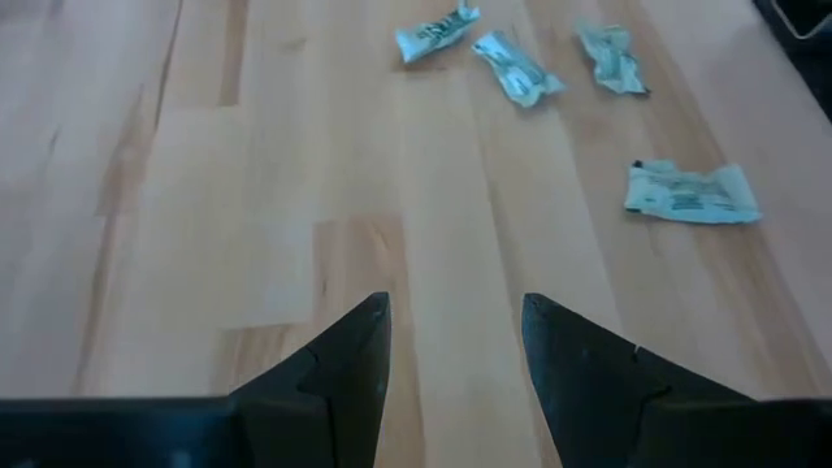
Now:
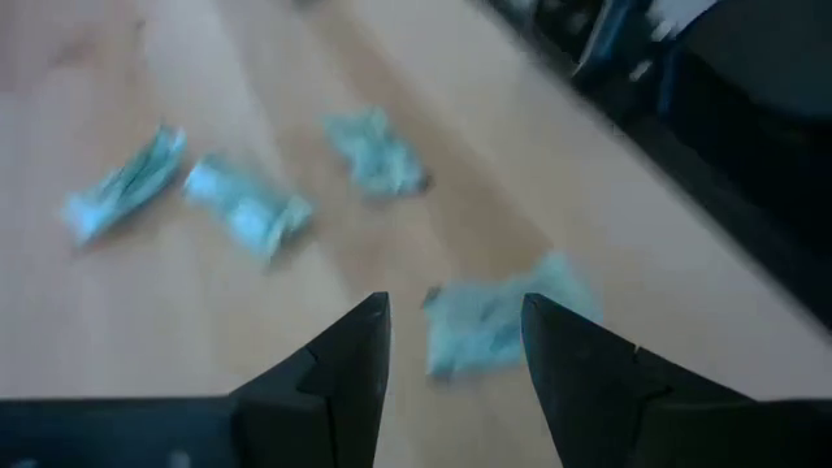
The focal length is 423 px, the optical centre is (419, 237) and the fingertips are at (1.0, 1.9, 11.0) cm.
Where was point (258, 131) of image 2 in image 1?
[525, 23]
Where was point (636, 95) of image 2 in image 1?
out of view
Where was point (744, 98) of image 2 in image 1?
out of view
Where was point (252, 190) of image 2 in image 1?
[522, 62]
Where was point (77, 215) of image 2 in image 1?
[405, 42]
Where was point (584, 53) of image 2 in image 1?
[815, 28]
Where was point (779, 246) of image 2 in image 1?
out of view
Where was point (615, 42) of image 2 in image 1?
out of view
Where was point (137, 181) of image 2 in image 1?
[447, 31]
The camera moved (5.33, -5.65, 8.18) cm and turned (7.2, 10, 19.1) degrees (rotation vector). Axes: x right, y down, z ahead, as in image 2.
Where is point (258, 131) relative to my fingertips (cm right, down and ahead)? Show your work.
Same point in image 1: (525, 23)
Lens distortion: small
Corrected for the turn = (525, 23) rotated by (-7.2, -10, -19.1) degrees = (385, 79)
Disparity in x = 385 - 258 = 127 px
Pixels from centre = 385 - 419 = -34 px
Depth = (focal length * move right - pixels from centre * move ahead) / disparity = (423 * 5.33 - (-34) * 8.18) / 127 = (2254.59 - (-278.12)) / 127 = 2532.71 / 127 = 19.9 cm
Right of the camera = (x - centre x) * depth / focal length = (258 - 419) * 19.9 / 423 = -7.6 cm
Down from the camera = (y - centre y) * depth / focal length = (131 - 237) * 19.9 / 423 = -5.0 cm
Offset = (right, down, depth) - fingertips = (-7.6, -5.0, 19.9) - (1.0, 1.9, 11.0) = (-8.6, -6.9, 8.9) cm
Is that point where the fingertips would close? no
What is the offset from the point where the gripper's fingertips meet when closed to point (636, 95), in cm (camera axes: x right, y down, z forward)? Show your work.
Same point in image 1: out of view, so can't triangulate
Estimated depth: about 18.8 cm
Right of the camera = (x - centre x) * depth / focal length = (636 - 419) * 18.8 / 423 = 9.6 cm
Down from the camera = (y - centre y) * depth / focal length = (95 - 237) * 18.8 / 423 = -6.3 cm
Offset = (right, down, depth) - fingertips = (9.6, -6.3, 18.8) - (1.0, 1.9, 11.0) = (8.6, -8.2, 7.8) cm
Is that point where the fingertips would close? no
